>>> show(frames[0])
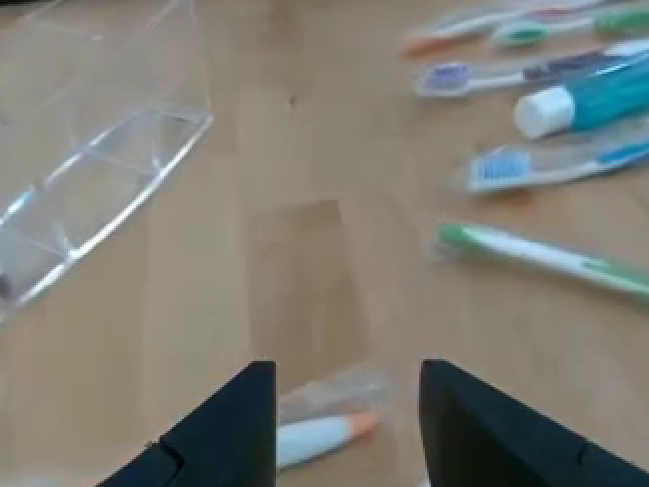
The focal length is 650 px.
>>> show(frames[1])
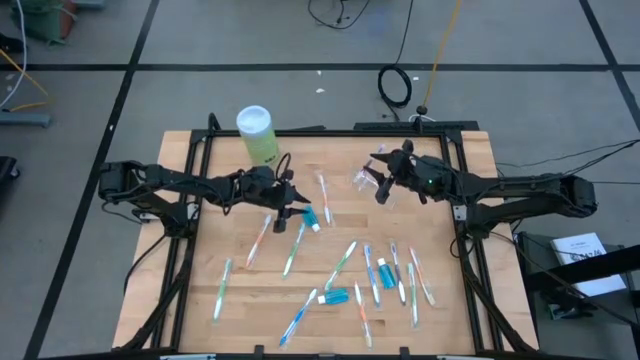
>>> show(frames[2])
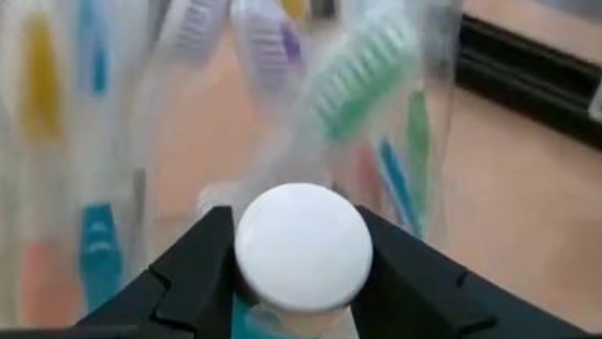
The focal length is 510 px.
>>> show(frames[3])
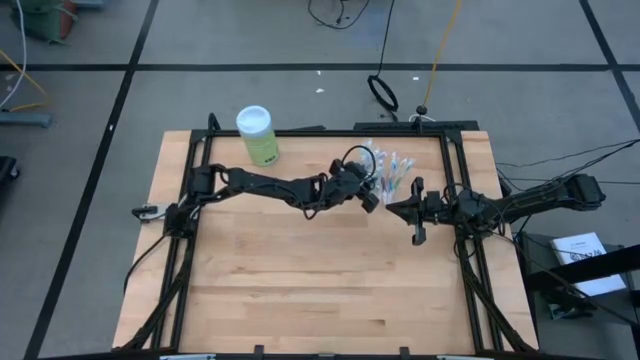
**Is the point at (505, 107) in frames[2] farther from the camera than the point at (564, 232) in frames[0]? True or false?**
True

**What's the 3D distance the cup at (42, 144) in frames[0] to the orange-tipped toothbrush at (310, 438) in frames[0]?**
9.7 in

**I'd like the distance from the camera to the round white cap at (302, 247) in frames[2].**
3.5 in

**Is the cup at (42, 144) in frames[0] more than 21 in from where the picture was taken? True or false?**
False

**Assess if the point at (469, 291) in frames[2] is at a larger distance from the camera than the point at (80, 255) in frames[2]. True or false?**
False

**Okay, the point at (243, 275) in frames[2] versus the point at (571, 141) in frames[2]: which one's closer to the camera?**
The point at (243, 275) in frames[2]

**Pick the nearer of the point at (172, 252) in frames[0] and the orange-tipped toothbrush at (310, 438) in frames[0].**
The orange-tipped toothbrush at (310, 438) in frames[0]

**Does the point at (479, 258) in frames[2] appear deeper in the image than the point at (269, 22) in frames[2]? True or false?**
True

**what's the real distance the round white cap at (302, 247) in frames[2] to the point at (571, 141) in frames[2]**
13.0 in

